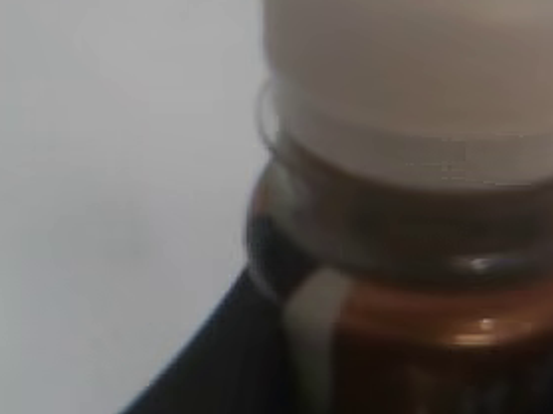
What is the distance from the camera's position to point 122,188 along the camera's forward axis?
27.3 centimetres

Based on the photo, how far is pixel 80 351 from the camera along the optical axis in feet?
0.929

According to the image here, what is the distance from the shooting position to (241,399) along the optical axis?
89mm

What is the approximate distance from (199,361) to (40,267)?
192 mm

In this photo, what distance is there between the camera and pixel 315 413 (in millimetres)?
98

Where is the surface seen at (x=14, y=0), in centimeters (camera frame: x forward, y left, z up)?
(26.5, 6.8, 5.5)

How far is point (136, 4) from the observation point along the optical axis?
262mm

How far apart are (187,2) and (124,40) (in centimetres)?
2.0

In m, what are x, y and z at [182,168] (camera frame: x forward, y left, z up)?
(0.270, 0.025, 0.011)

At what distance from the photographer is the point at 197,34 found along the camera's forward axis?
0.860ft

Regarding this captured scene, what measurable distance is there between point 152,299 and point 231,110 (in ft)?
0.183

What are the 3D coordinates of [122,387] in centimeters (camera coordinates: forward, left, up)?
(28.4, 4.1, -4.8)

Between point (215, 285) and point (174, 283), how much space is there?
1.1 centimetres

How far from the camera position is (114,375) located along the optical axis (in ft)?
0.931

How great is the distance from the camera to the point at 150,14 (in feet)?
0.861

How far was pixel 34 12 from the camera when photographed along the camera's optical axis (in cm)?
26.5
